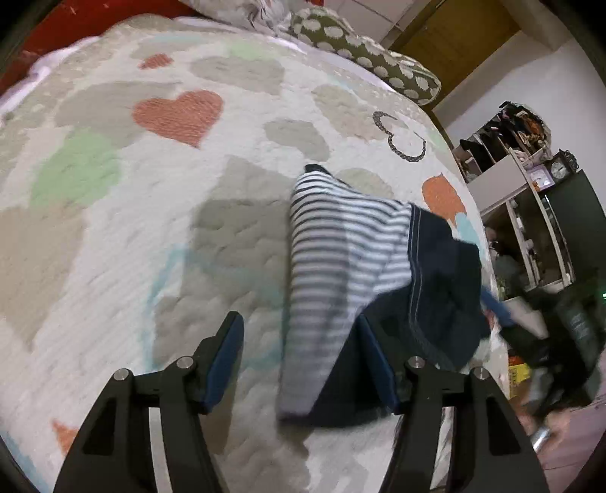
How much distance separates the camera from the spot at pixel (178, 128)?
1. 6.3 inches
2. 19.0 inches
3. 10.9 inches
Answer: 1
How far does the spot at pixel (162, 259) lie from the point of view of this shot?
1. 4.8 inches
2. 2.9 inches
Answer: 1
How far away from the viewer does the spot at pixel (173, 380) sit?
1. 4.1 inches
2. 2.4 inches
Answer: 2
